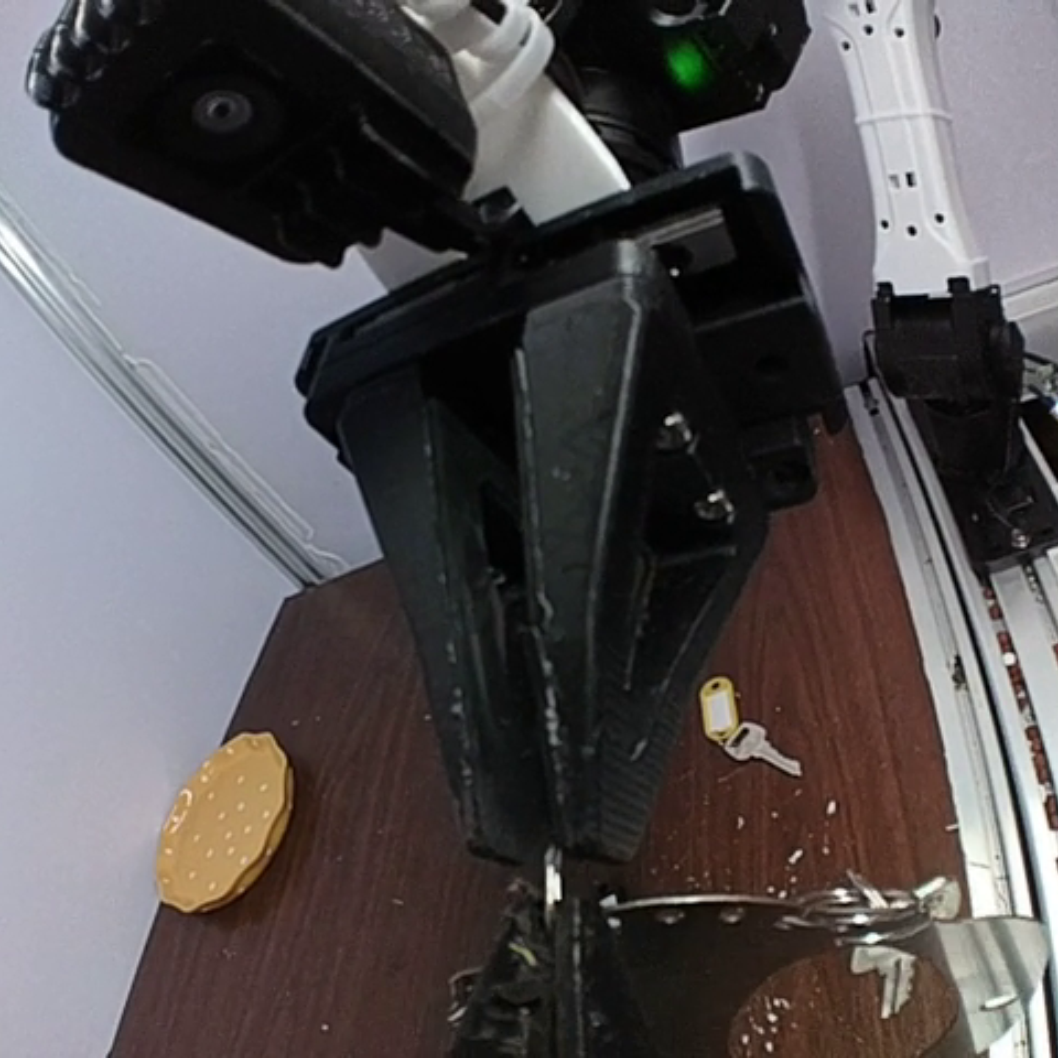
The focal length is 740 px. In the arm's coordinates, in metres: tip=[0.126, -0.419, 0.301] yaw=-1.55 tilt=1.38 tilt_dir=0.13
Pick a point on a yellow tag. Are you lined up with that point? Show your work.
Yellow tag: at (730, 726)
Spot straight below the gripper: below the image
Offset right in the image: about -0.038 m
Offset up in the image: about 0.240 m
Image right, in the arm's axes = (cos(yaw), sin(yaw)) = (cos(-1.55), sin(-1.55)) = (0.021, -1.000)
Image up, in the arm's axes = (-sin(yaw), cos(yaw)) = (1.000, 0.021)
Move = offset right * image right + offset up * image up = -0.038 * (0.021, -1.000) + 0.240 * (1.000, 0.021) = (0.239, 0.043) m
Target = tip + move = (0.126, -0.419) + (0.239, 0.043) = (0.365, -0.376) m
Length of the move = sqrt(0.239^2 + 0.043^2) = 0.243 m
Lined up (within 0.02 m)? 0.243 >= 0.02, so no
